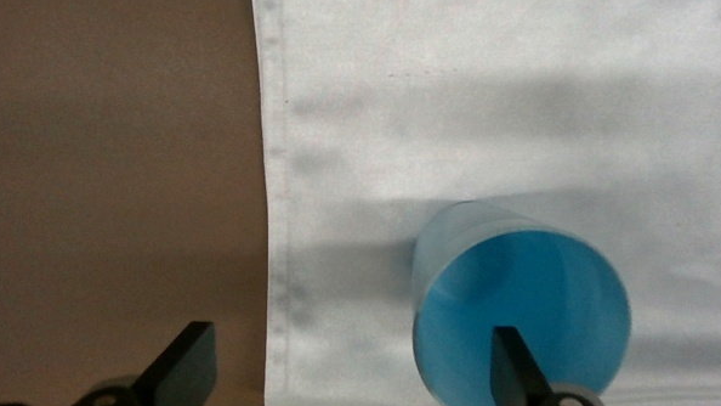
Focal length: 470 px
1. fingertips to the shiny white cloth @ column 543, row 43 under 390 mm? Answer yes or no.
yes
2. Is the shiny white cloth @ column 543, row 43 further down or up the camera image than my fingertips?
up
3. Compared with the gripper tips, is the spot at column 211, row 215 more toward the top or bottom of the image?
top
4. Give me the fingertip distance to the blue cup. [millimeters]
101
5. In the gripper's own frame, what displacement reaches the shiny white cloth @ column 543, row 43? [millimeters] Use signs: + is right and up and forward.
[88, 117, 75]
